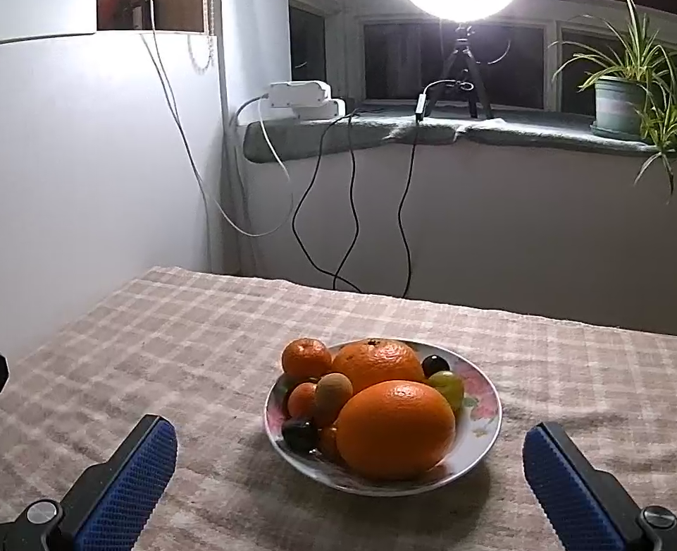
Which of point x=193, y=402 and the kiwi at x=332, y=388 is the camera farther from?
point x=193, y=402
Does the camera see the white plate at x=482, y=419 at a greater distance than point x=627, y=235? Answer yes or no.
no
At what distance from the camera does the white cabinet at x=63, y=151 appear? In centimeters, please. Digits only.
49.9
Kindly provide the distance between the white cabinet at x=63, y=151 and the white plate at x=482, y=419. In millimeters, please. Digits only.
599
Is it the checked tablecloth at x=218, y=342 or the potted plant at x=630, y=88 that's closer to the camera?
checked tablecloth
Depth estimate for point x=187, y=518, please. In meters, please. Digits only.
0.250
